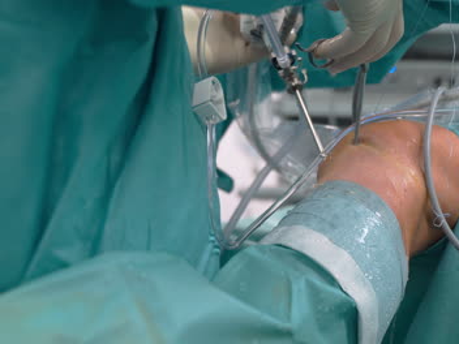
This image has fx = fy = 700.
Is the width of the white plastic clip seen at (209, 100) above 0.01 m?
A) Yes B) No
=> A) Yes
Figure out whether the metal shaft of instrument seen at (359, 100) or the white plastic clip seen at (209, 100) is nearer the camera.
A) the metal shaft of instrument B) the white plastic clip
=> B) the white plastic clip
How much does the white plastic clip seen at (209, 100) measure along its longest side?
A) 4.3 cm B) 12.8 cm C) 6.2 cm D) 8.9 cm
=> A) 4.3 cm
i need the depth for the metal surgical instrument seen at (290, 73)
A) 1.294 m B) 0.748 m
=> B) 0.748 m
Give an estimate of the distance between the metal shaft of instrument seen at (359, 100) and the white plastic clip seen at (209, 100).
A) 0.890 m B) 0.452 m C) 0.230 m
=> C) 0.230 m
